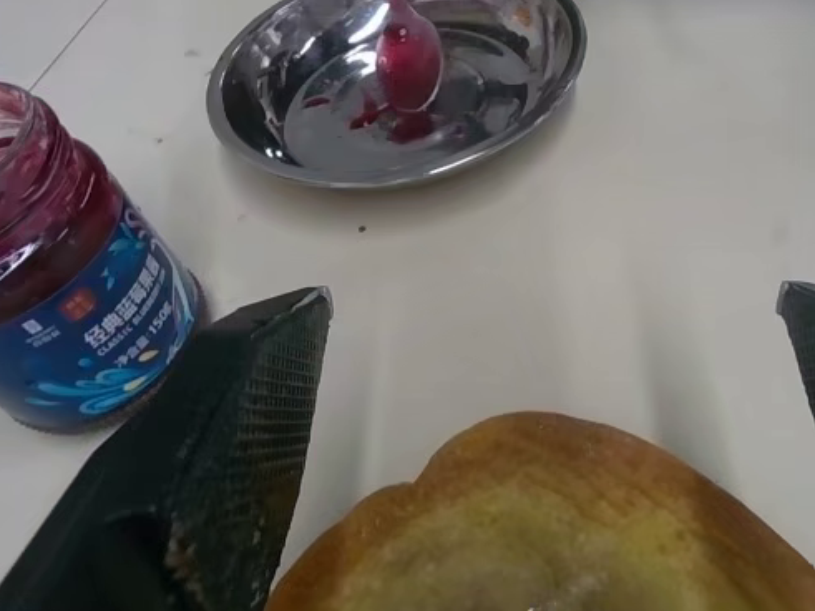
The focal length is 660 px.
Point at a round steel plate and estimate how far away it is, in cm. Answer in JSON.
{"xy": [520, 4], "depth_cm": 25.6}
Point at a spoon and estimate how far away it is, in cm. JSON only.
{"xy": [400, 30], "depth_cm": 23.1}
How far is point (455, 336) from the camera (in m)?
0.188
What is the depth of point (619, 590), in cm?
12.1
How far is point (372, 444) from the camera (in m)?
0.169
